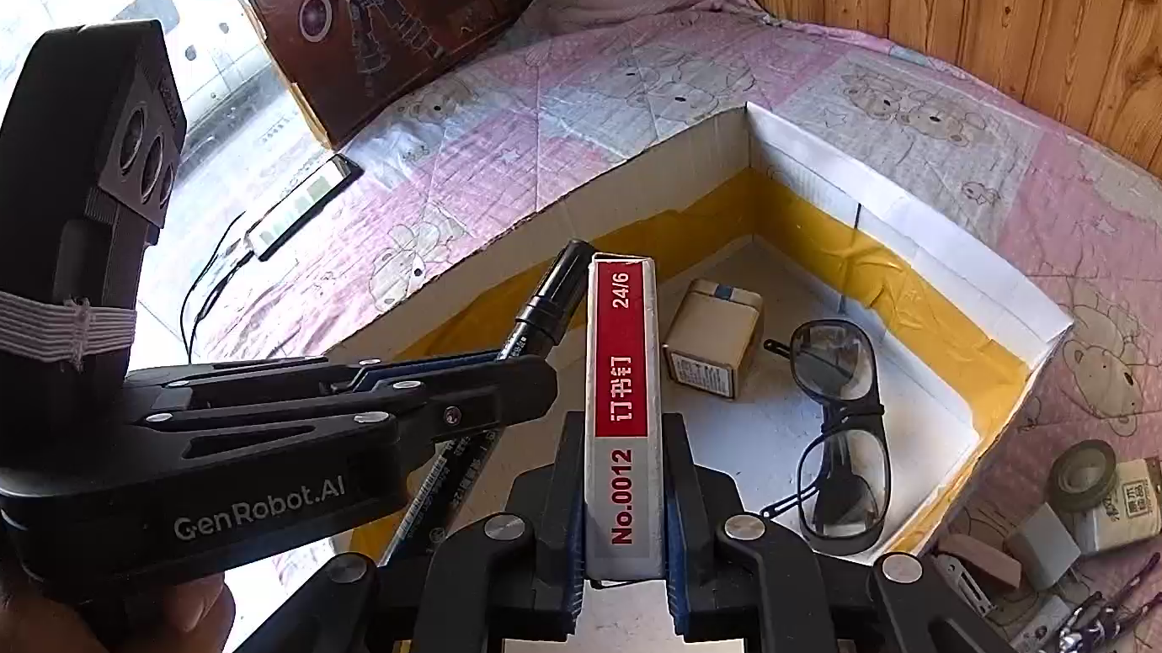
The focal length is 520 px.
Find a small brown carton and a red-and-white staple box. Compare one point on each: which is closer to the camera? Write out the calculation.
Small brown carton: pixel (715, 338), depth: about 28.3 cm
Red-and-white staple box: pixel (624, 389), depth: about 9.9 cm
Compare the depths: 9.9 < 28.3
Closer to the camera: red-and-white staple box
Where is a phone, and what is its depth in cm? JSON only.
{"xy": [302, 208], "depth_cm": 56.3}
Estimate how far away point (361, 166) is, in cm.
58.6
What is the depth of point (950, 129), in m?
0.419
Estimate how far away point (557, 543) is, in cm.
7.6
